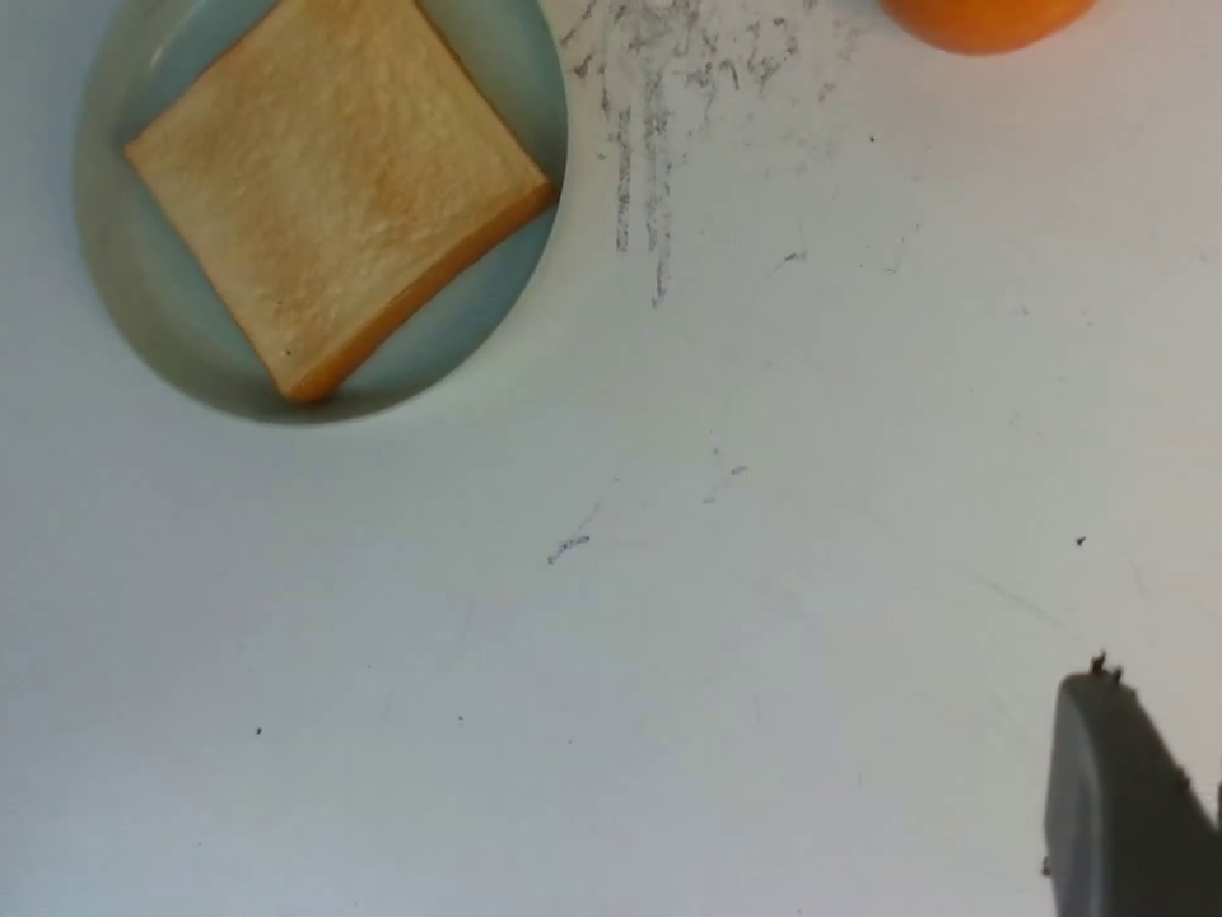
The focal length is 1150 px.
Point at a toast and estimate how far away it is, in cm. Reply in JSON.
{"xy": [335, 167], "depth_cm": 38.9}
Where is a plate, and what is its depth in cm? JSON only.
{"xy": [527, 99], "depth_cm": 39.0}
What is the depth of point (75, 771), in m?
0.425
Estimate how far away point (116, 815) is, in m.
0.420
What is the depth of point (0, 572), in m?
0.436
